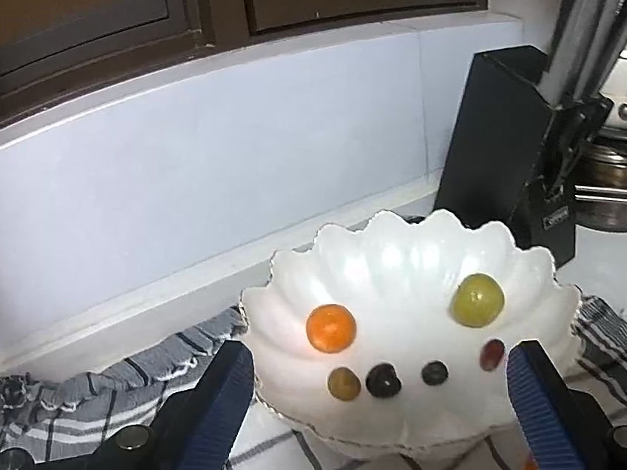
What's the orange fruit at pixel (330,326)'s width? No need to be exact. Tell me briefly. Probably around 44 millimeters.
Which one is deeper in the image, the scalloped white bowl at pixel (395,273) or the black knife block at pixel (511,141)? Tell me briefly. The scalloped white bowl.
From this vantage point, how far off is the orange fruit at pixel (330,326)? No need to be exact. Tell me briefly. It's roughly 388 millimeters from the lens.
